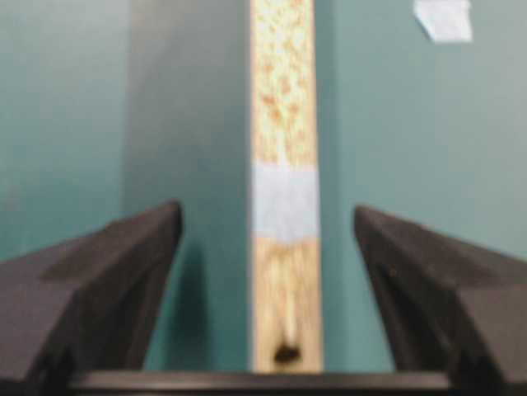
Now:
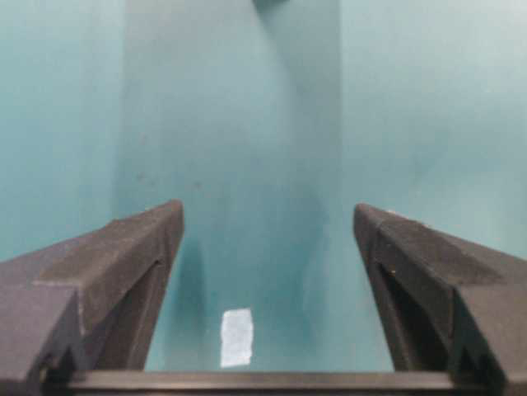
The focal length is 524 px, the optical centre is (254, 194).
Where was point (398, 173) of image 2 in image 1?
out of view
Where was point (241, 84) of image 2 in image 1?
out of view
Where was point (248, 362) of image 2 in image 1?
out of view
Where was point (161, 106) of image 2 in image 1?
out of view
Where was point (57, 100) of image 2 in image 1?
out of view
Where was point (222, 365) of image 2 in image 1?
out of view
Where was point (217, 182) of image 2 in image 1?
out of view
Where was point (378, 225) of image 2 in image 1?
on the gripper
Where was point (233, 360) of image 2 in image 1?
out of view
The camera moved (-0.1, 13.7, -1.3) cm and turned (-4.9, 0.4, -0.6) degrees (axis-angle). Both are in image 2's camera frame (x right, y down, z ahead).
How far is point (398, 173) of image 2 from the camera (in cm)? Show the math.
Same point in image 1: out of view, so can't triangulate
Depth by eye ≈ 18.5 cm
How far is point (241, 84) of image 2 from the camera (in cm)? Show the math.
Same point in image 1: out of view, so can't triangulate
Depth by eye ≈ 18.4 cm
